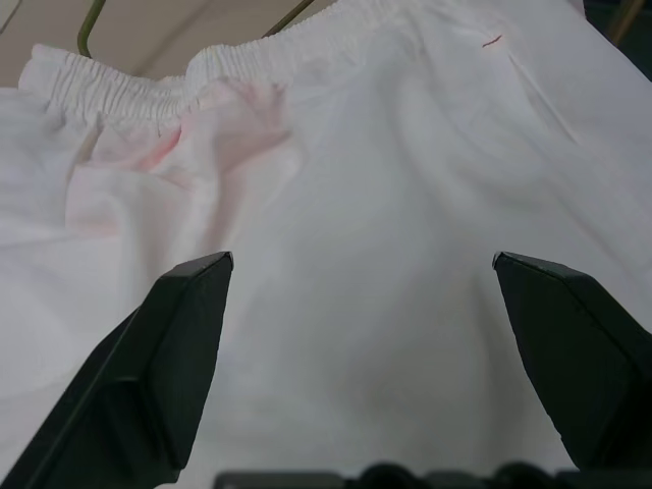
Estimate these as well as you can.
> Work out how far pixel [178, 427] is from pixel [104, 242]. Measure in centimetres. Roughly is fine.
I'd say 11 cm.
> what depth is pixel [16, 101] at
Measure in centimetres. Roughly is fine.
Somewhere near 20 cm.
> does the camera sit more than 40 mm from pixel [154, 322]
Yep.
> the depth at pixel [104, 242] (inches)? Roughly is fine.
Somewhere near 6 in.
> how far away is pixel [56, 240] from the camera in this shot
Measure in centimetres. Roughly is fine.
16 cm from the camera.
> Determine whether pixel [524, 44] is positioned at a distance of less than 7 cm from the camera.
Nope.
